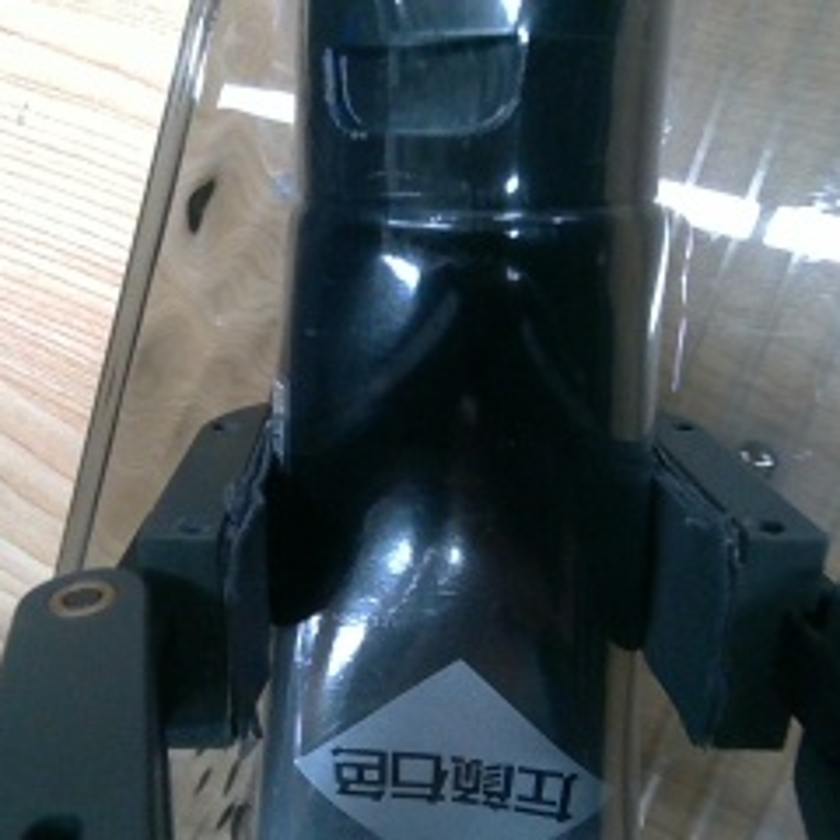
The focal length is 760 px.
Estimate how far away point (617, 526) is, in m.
0.080
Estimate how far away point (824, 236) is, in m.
0.127
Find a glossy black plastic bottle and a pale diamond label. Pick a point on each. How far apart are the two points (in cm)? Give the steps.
Glossy black plastic bottle: at (467, 404), depth ≈ 7.4 cm
Pale diamond label: at (446, 768), depth ≈ 7.8 cm
Gap across the image ≈ 3.7 cm
Depth gap = 7.8 − 7.4 = 0.4 cm
Straight-line distance = √(gap across the image² + depth gap²) = √(3.7² + 0.4²) = 3.7 cm
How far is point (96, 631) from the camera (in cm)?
6.3
